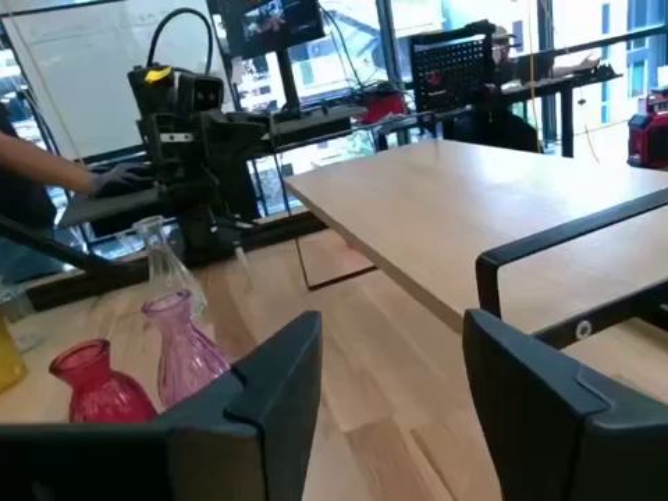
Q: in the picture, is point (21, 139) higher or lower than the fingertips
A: higher
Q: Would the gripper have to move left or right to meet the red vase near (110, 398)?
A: left
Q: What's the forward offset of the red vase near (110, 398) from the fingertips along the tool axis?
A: around 14.6 cm
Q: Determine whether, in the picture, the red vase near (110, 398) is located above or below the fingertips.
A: below
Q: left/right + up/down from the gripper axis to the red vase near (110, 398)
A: 17.1 cm to the left, 13.9 cm down
